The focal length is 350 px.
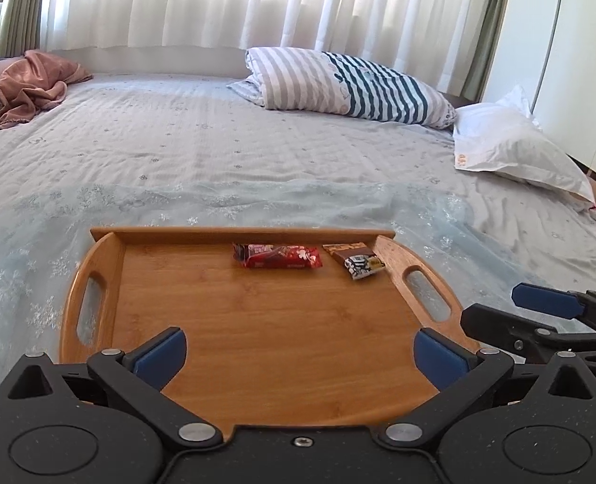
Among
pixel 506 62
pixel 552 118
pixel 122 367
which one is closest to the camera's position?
pixel 122 367

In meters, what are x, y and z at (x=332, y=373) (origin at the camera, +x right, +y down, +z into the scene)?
(0.028, 0.109, 0.278)

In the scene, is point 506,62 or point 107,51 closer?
point 107,51

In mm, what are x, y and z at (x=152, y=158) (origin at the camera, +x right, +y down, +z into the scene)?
(-263, -151, 588)

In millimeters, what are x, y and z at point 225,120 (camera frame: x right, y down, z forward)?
(-193, -321, 883)

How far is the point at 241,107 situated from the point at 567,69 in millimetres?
1349

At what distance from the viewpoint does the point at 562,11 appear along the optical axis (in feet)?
3.137

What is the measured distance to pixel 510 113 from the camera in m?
1.118

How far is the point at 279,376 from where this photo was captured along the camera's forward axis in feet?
0.873

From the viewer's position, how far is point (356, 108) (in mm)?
1210

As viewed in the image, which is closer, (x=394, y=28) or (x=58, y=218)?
(x=58, y=218)

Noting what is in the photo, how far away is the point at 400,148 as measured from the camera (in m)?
1.000

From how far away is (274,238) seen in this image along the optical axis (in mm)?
411

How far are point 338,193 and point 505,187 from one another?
0.647 metres

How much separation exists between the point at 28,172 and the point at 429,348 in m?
0.644

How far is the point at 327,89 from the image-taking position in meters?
1.151

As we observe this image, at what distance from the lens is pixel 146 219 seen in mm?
416

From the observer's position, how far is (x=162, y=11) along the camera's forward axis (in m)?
1.221

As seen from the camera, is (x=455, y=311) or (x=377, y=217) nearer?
(x=455, y=311)

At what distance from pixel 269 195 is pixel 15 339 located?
1.289ft

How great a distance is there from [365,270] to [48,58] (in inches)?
54.53

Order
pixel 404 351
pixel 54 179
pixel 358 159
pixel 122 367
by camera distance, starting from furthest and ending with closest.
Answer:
1. pixel 358 159
2. pixel 54 179
3. pixel 404 351
4. pixel 122 367

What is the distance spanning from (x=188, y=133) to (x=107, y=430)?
30.03 inches
